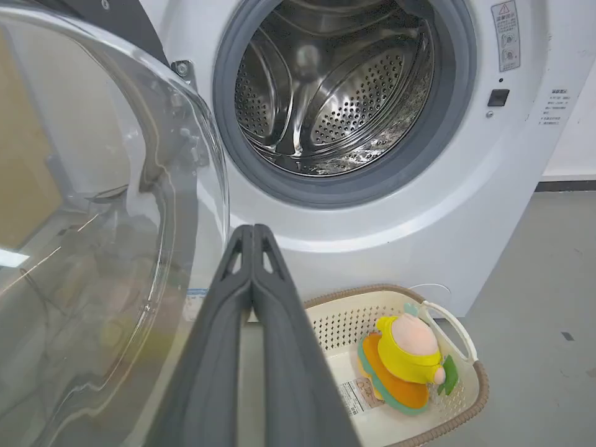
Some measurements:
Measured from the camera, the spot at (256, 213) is 51 cm away.
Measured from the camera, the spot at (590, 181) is 115 cm away.
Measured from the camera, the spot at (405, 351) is 52 cm away.
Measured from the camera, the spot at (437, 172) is 49 cm away.
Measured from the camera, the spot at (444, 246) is 56 cm away.
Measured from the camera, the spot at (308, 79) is 75 cm away.
